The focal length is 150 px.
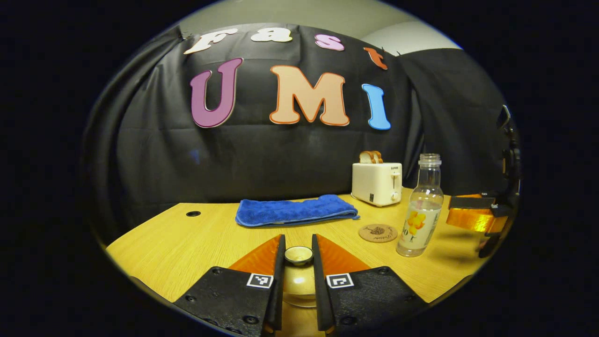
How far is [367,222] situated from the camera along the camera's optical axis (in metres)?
0.330

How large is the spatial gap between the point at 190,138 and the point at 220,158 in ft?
0.535

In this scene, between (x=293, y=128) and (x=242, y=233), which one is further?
(x=293, y=128)

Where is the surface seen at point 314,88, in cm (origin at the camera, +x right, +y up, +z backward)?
(6.7, 38.5, -52.5)

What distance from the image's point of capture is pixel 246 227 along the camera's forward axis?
1.072ft

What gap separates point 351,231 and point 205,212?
0.435 m

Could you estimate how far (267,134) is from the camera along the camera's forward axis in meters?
0.520

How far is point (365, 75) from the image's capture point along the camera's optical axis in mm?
580

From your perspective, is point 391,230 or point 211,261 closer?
point 211,261

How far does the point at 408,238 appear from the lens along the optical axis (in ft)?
0.528

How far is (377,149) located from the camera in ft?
2.076

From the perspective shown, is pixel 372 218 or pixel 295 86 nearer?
pixel 372 218

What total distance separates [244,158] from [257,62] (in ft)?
1.576

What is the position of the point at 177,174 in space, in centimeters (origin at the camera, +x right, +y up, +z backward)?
(-47.9, -1.2, -45.4)

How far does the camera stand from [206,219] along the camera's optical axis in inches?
13.68

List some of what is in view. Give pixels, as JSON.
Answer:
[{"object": "teacup lid", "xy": [298, 255]}]

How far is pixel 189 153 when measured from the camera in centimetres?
46.2

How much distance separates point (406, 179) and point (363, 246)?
731mm
